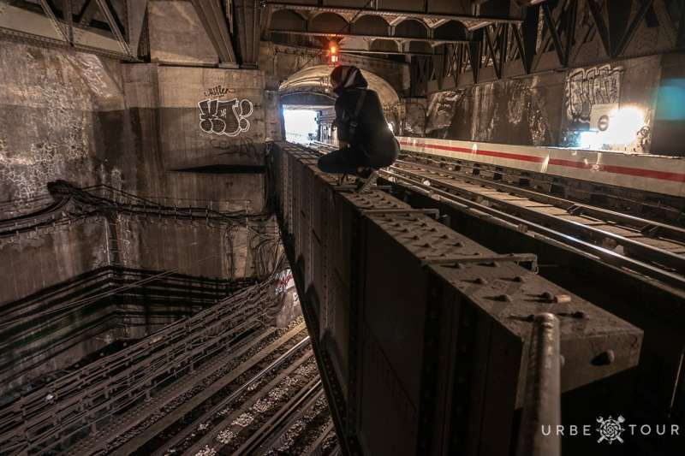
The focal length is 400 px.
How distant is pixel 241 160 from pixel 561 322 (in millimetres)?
12446

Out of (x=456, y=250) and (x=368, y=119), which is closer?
(x=456, y=250)

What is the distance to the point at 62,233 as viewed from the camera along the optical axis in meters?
10.5

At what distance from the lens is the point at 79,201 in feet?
35.4

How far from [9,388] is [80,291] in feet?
9.11

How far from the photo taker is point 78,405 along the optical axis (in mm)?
7168

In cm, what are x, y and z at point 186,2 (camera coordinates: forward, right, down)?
(1179, -461, -667)

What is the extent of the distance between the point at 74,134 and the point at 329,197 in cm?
956

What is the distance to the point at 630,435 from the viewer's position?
1869 mm

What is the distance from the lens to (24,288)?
374 inches

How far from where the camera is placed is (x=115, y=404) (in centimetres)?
1167

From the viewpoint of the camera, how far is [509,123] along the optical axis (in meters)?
13.6

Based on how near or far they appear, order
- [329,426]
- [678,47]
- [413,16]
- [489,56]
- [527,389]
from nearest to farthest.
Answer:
[527,389], [678,47], [329,426], [413,16], [489,56]

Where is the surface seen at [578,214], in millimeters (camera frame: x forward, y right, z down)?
(7184, 4240, -246)

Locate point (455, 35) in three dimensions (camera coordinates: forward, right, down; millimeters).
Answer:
(15195, 4281, -7324)

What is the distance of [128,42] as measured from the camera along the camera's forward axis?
446 inches

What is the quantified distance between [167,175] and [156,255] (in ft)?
8.65

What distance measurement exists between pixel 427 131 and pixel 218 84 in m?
11.1

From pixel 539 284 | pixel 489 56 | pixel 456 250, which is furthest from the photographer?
pixel 489 56

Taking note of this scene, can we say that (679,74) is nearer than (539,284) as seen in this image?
No

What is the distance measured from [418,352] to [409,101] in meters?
19.6

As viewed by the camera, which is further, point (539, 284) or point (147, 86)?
point (147, 86)

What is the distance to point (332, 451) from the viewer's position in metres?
9.25
